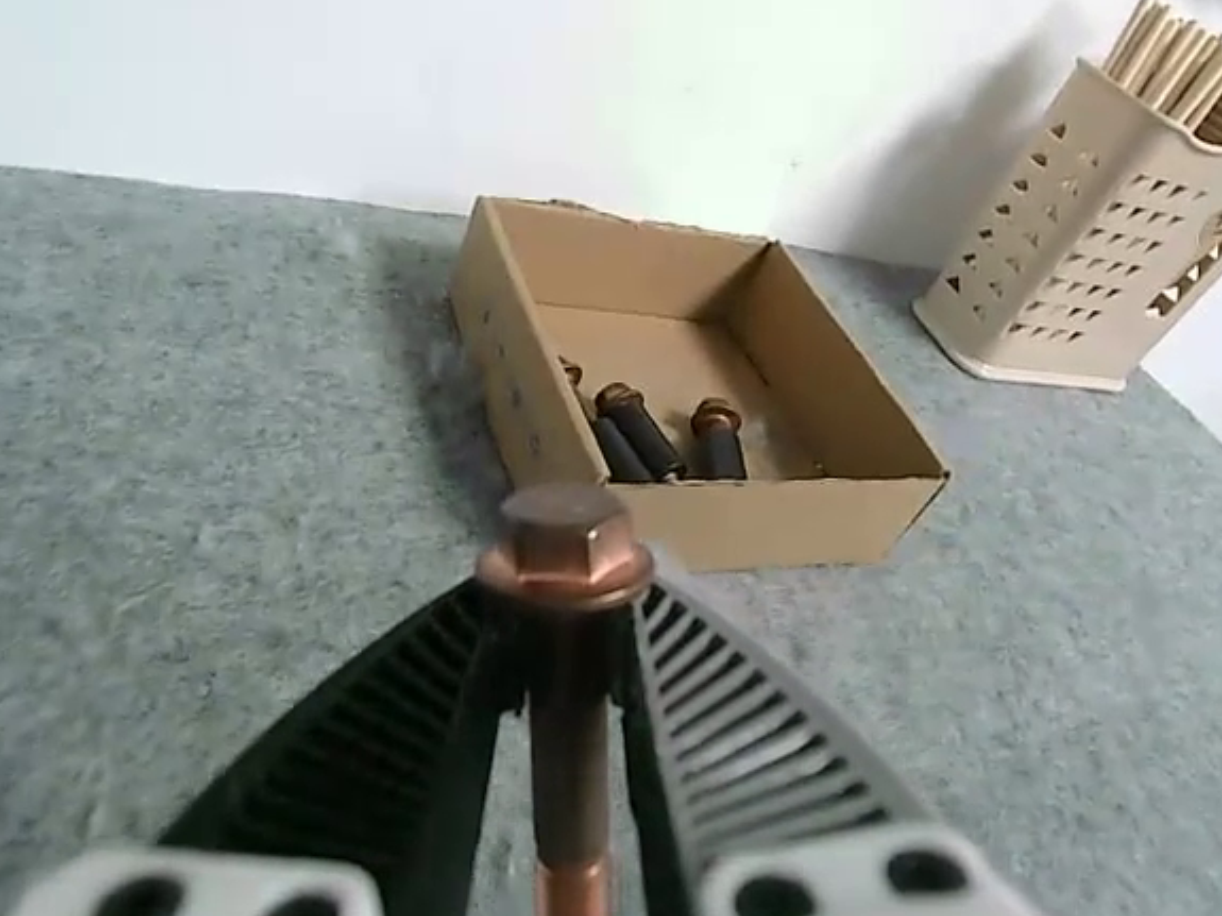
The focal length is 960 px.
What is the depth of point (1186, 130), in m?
0.45
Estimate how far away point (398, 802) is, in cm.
8.8
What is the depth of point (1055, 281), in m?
0.50
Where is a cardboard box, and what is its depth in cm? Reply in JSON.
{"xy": [681, 313], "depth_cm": 46.0}
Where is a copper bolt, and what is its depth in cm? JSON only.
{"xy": [568, 562], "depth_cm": 11.2}
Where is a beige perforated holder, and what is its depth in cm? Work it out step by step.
Location: (1116, 222)
Edges: (1011, 379), (1182, 128)
Size in pixels = √((1182 - 1011)² + (379 - 128)²) = 304 px
Real size ≈ 15.2 cm
Distance from the camera = focal length × real size / size in pixels = 960 × 15.2 / 304 = 48.0 cm
